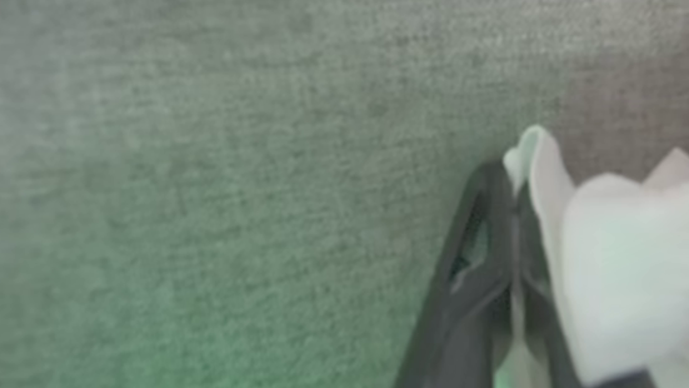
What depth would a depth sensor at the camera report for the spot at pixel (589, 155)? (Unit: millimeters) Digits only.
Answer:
92
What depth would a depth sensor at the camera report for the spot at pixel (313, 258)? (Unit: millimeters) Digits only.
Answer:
98
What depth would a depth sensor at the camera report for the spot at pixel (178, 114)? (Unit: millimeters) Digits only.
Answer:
95
